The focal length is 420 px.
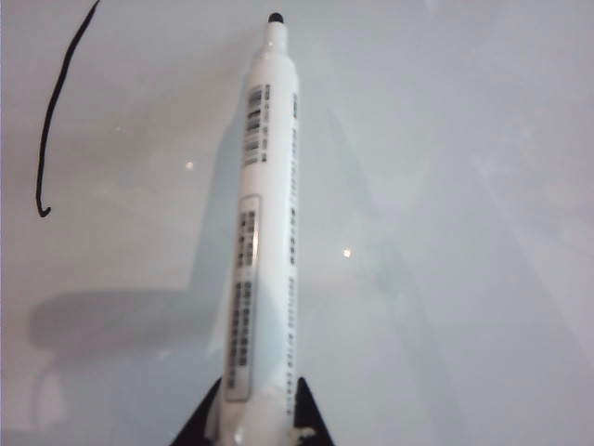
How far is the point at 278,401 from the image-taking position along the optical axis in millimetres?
89

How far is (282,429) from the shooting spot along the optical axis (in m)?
0.081
